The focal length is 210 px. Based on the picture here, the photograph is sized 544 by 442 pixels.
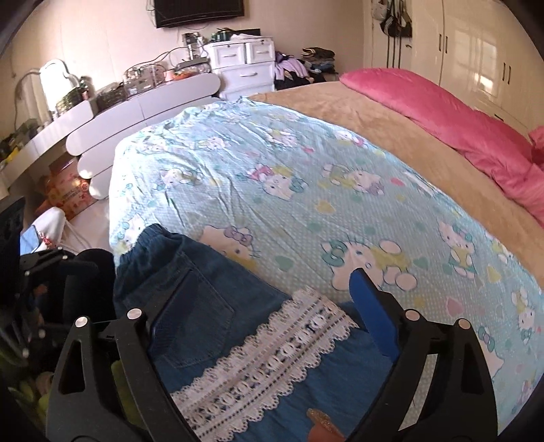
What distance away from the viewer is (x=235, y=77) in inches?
53.13

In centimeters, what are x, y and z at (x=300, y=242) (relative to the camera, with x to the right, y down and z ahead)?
(4.0, 3.4, 28.8)

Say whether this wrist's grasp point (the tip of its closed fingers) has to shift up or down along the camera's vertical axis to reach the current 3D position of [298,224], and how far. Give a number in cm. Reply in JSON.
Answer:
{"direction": "up", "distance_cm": 2.6}

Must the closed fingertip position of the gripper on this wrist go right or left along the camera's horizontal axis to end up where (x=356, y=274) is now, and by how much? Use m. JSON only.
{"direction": "right", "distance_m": 0.045}

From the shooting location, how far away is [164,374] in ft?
0.515

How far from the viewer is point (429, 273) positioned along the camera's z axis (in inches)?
8.93

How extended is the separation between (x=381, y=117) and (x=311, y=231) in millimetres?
645

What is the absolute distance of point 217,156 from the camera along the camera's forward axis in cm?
46.5

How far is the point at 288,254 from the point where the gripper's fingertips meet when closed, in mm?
149

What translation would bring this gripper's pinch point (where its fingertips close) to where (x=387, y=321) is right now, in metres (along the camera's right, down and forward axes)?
(0.045, 0.005, -0.062)

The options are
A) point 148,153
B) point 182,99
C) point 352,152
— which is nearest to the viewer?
point 352,152

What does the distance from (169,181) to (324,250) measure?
34.0cm

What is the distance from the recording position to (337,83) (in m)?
1.075

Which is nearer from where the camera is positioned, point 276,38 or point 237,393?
point 237,393

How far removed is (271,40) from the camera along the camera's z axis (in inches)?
50.42

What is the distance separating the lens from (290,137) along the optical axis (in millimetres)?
512

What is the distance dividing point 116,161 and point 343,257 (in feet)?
2.378

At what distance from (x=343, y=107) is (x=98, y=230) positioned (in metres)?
1.546

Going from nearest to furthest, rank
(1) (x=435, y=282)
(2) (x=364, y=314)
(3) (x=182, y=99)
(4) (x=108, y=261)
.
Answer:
1. (2) (x=364, y=314)
2. (1) (x=435, y=282)
3. (4) (x=108, y=261)
4. (3) (x=182, y=99)

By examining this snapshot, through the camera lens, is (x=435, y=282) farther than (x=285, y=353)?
Yes

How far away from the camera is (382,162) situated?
1.373 feet

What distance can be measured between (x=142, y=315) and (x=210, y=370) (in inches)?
5.94

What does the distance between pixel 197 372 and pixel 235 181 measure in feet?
1.070

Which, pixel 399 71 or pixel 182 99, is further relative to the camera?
pixel 182 99

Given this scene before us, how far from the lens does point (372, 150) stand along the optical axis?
0.456 m

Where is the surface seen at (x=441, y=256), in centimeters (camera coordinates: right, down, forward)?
(26.2, 6.0, 24.2)

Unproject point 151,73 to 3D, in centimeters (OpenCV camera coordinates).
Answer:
(-93.3, -111.7, 113.9)
